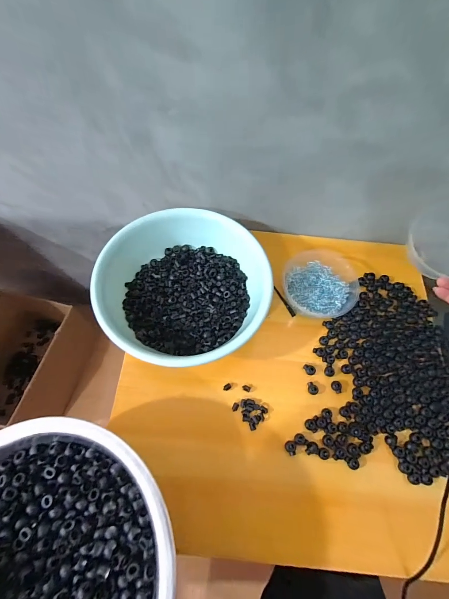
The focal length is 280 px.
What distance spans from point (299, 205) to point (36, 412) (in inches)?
35.50

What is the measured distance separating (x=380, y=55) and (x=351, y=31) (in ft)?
0.16

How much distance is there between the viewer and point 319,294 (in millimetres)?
549

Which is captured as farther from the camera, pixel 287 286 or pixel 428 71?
pixel 287 286

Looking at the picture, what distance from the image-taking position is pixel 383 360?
20.60 inches

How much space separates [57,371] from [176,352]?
0.61 meters

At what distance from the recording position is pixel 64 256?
79.9 cm

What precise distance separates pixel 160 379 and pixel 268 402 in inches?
7.75

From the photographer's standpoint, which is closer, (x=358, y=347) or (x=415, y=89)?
(x=415, y=89)

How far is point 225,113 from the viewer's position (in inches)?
18.57

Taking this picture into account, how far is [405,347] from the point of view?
21.25 inches

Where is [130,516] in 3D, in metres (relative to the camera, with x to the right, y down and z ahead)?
(-0.122, 0.281, 0.346)

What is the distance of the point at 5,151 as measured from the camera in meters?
0.51

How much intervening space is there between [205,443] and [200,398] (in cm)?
7.3

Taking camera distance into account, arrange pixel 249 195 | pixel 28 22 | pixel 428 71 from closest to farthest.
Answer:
pixel 28 22 → pixel 428 71 → pixel 249 195

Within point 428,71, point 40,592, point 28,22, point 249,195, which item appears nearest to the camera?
point 40,592

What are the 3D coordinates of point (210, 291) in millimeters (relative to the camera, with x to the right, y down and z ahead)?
(-28, -15, 555)

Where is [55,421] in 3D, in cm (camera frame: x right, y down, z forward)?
(-23.6, 17.1, 37.5)

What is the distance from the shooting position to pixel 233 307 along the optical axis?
1.777 ft

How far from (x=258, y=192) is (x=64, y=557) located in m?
0.66

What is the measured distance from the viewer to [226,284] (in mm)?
558

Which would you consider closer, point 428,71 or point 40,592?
point 40,592

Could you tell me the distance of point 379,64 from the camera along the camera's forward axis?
0.39m
